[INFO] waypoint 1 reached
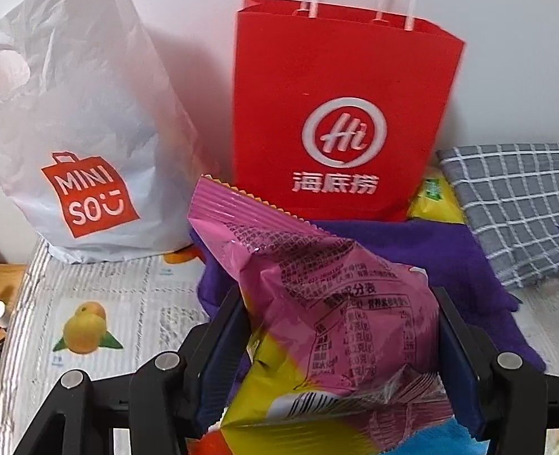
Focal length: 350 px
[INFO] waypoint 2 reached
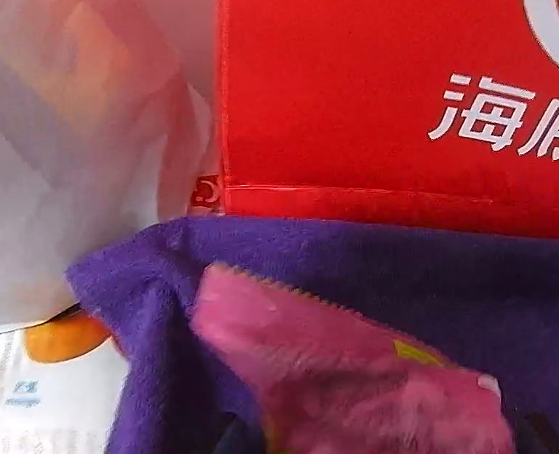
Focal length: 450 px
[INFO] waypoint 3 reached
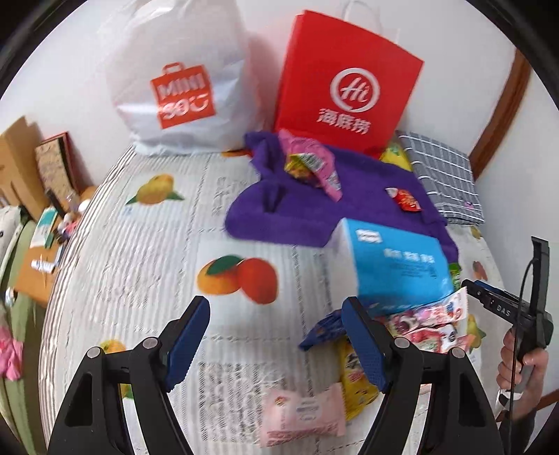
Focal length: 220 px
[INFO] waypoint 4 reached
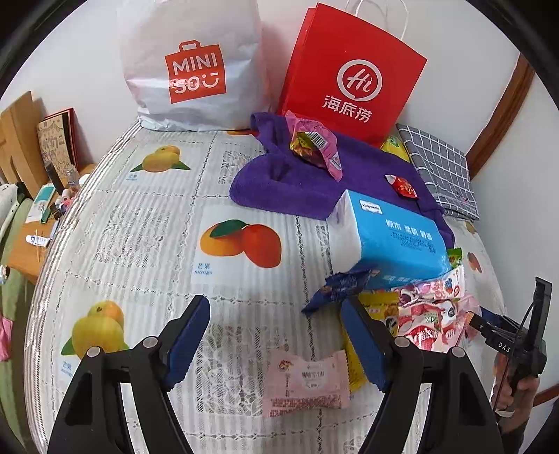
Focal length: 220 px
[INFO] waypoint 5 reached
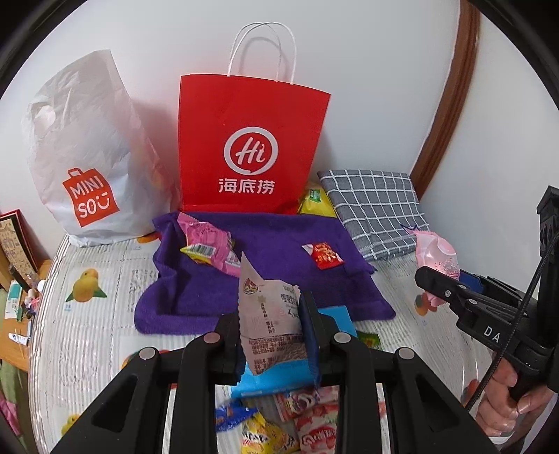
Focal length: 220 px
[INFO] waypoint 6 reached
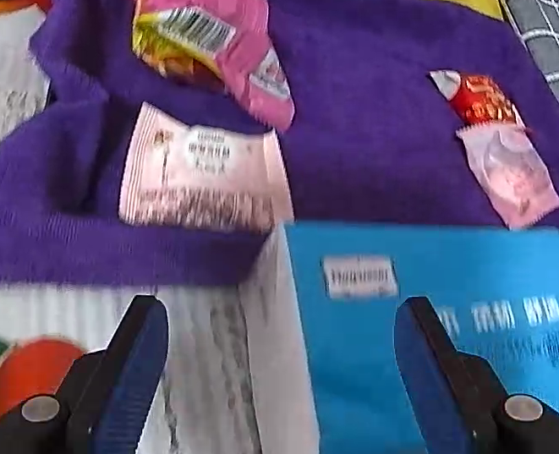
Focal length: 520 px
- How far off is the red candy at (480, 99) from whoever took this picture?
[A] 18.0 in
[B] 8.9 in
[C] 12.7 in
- [C] 12.7 in
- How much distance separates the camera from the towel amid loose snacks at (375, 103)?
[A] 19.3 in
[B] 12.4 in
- [B] 12.4 in
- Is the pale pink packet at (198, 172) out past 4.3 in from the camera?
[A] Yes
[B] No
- [A] Yes
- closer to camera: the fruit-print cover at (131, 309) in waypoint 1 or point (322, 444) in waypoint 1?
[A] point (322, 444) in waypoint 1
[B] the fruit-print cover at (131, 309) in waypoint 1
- [A] point (322, 444) in waypoint 1
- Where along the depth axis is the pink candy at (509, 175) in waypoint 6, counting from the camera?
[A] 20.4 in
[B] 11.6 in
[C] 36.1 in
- [B] 11.6 in
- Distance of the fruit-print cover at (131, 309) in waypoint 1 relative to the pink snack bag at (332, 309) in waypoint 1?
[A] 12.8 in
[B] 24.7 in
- [A] 12.8 in
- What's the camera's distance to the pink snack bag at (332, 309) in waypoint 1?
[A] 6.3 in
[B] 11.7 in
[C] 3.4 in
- [C] 3.4 in
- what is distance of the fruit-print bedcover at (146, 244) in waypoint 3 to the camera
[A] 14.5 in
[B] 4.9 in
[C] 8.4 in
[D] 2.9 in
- [C] 8.4 in
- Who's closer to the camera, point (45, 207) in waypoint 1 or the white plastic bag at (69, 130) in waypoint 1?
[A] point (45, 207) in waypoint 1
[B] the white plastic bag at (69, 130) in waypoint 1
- [B] the white plastic bag at (69, 130) in waypoint 1
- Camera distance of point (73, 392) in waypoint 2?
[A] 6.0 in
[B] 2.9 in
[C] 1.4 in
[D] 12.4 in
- [A] 6.0 in
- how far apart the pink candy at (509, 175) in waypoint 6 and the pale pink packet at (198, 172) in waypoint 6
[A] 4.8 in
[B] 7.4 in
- [B] 7.4 in
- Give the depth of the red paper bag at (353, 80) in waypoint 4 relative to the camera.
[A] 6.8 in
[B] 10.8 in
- [B] 10.8 in
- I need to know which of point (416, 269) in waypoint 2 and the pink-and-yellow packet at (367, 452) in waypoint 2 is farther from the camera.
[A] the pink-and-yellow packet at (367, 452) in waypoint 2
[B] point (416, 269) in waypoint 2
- [B] point (416, 269) in waypoint 2
